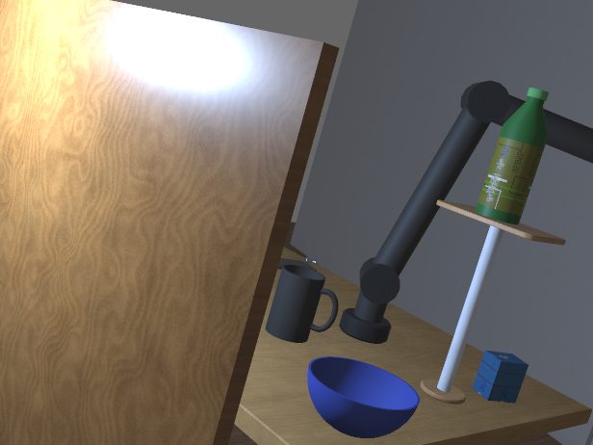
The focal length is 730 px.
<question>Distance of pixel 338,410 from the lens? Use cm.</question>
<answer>89.9 centimeters</answer>
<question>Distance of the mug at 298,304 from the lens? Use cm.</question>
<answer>121.3 centimeters</answer>
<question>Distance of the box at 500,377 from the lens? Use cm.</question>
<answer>120.8 centimeters</answer>
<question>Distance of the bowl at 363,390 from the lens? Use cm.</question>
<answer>102.5 centimeters</answer>
